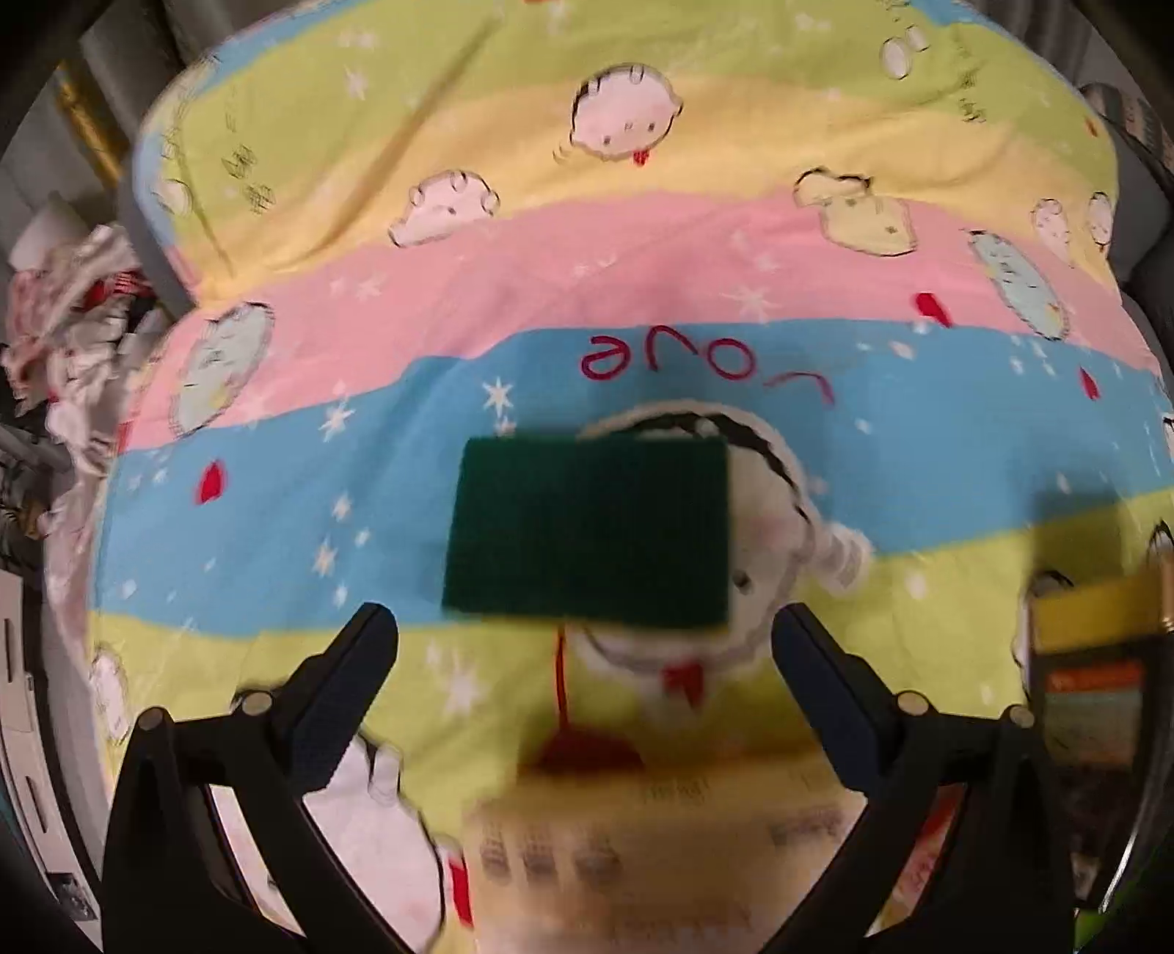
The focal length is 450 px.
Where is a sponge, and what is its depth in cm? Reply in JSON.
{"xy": [613, 528], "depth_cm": 13.0}
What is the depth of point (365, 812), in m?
0.128
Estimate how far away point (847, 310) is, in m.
0.182
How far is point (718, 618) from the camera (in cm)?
11.7
